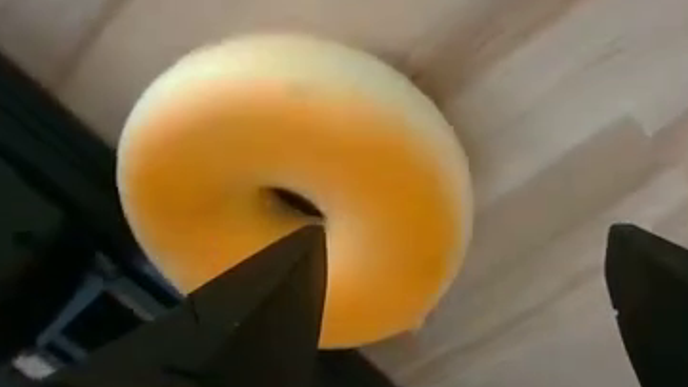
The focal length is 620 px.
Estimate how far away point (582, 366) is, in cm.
17.3
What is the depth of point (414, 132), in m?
0.115
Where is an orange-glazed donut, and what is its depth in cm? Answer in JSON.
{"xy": [279, 111], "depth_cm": 11.2}
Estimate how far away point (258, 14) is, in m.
0.136
